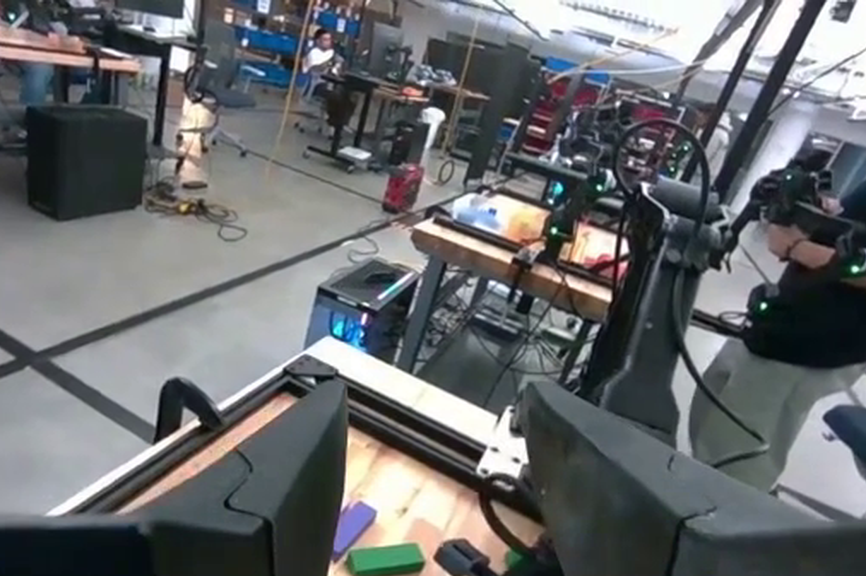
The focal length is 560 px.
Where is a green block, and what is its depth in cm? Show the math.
Pixel: (375, 563)
Opposite edges: (348, 565), (422, 557)
Apparent size = sqrt((422 - 348)^2 + (565 - 557)^2) = 74 px
Actual size: about 7.7 cm
Depth = focal length * actual size / apparent size = 560 * 7.7 / 74 = 58.3 cm
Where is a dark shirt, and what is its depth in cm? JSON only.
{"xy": [824, 325], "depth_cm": 126.9}
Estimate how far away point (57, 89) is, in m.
3.37
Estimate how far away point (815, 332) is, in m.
1.28
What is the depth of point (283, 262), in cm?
343.3
